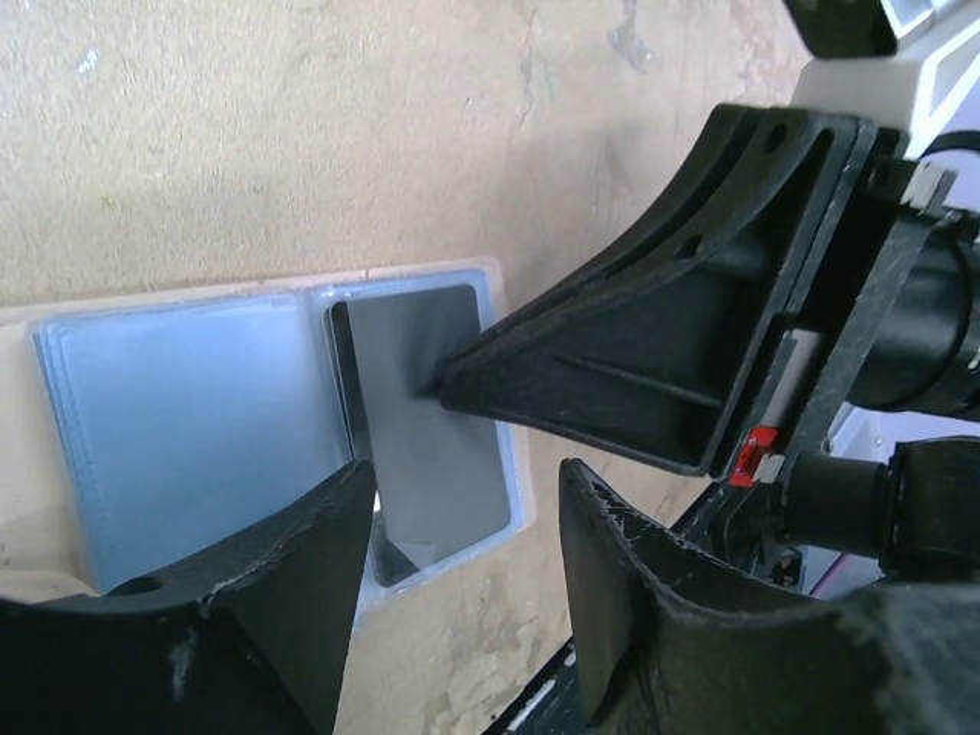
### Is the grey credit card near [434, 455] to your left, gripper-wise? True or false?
true

